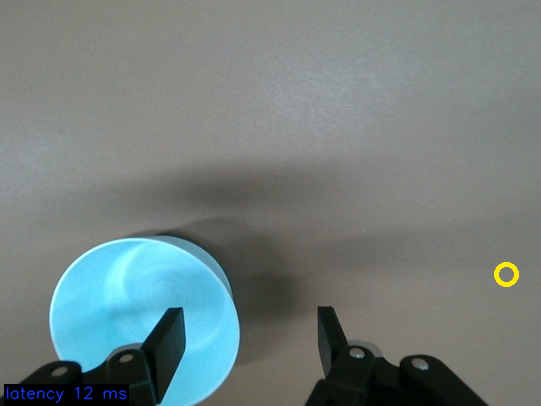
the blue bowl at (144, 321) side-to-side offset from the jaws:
3.4 inches left
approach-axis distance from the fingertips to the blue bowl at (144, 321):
3.1 inches
